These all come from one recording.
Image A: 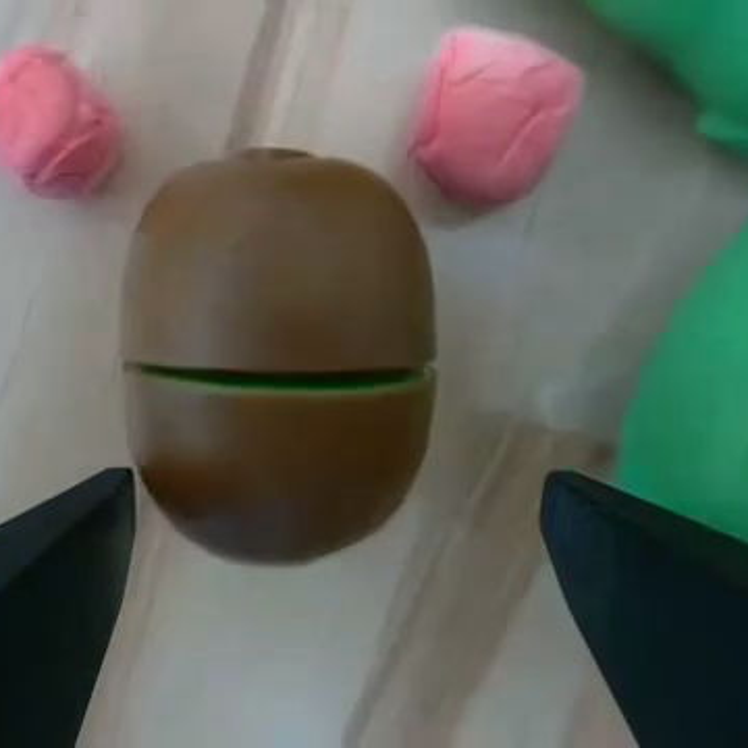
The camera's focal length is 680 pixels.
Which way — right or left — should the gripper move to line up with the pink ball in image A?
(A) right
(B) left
(A)
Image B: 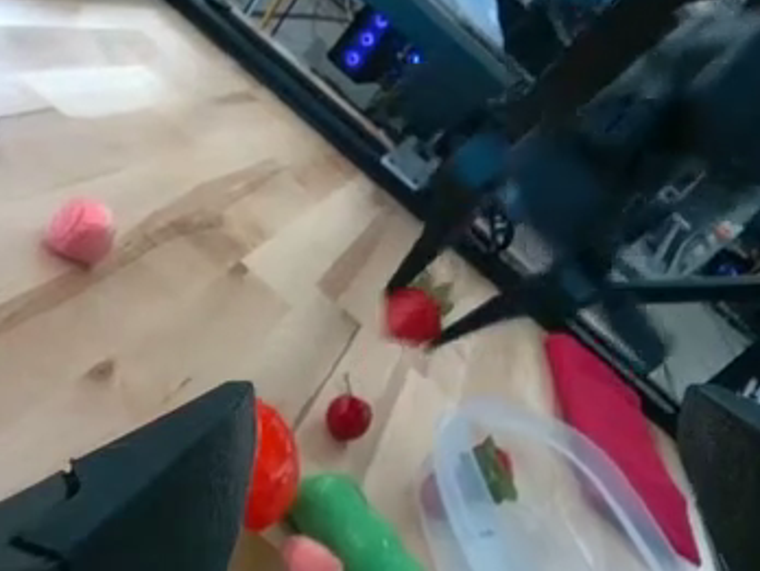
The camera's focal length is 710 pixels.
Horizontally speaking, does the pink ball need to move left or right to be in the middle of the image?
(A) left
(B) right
(B)
